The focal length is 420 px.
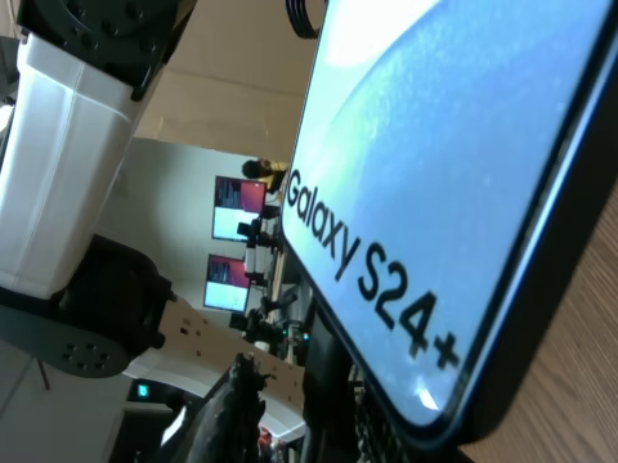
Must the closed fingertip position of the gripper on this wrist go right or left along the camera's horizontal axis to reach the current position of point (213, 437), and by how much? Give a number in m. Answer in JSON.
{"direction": "left", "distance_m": 0.017}

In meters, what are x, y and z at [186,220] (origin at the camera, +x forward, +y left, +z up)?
(3.418, 0.993, 0.089)

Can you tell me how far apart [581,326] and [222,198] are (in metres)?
2.95

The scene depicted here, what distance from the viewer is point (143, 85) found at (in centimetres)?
20.1

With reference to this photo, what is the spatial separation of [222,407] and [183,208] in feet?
11.40

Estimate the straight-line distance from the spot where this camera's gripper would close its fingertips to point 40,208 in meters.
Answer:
0.22

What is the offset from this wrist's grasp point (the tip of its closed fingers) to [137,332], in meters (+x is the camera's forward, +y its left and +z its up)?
(0.227, 0.133, -0.043)

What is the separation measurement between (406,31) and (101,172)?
0.715ft

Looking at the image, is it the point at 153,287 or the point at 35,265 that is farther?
the point at 153,287

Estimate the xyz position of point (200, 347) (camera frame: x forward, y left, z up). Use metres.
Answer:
(0.368, 0.095, -0.102)

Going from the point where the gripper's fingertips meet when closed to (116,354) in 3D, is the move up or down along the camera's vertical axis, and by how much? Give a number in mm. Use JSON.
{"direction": "down", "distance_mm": 56}

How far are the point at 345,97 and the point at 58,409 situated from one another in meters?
4.15

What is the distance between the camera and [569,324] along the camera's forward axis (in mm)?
293

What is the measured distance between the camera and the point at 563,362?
11.56 inches

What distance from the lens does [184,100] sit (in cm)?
81.0

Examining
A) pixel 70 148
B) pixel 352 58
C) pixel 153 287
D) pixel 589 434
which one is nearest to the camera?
pixel 352 58

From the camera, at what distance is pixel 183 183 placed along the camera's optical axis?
3325 millimetres

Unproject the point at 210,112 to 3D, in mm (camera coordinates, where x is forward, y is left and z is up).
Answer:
(819, 191, 233)

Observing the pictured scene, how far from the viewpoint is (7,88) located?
299.0 centimetres

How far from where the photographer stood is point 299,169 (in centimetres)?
9.8

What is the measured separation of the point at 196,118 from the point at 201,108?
0.083 feet

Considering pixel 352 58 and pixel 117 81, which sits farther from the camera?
pixel 117 81

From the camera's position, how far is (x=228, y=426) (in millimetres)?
65

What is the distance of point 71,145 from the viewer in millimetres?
222

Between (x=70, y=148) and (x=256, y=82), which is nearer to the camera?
(x=70, y=148)

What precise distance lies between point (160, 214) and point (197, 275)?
59.0 cm

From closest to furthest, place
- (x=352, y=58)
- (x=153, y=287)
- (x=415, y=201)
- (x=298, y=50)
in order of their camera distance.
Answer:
(x=415, y=201)
(x=352, y=58)
(x=153, y=287)
(x=298, y=50)
